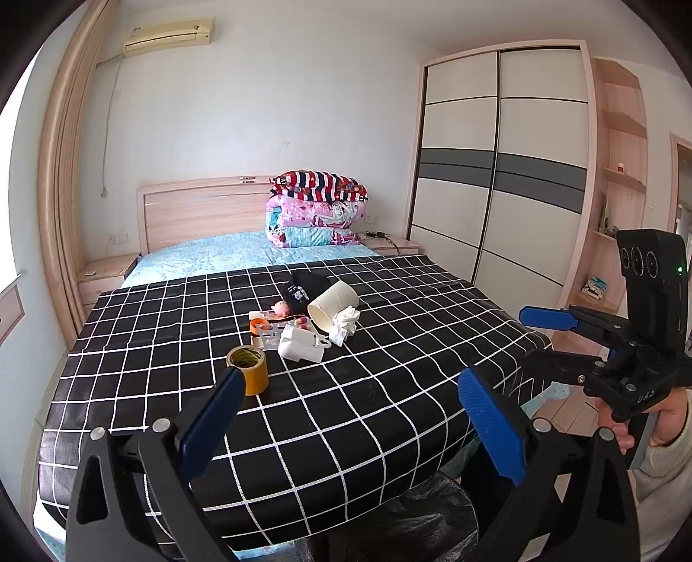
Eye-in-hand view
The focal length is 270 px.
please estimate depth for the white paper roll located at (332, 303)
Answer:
about 41.2 cm
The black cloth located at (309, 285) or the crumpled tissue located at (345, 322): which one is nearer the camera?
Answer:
the crumpled tissue
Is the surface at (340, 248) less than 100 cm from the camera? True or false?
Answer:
false
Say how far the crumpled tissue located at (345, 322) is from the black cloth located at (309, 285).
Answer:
about 10.6 cm
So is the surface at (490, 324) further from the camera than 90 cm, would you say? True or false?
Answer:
false
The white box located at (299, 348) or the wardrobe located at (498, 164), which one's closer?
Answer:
the white box
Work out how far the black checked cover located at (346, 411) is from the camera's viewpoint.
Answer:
about 27.0 cm
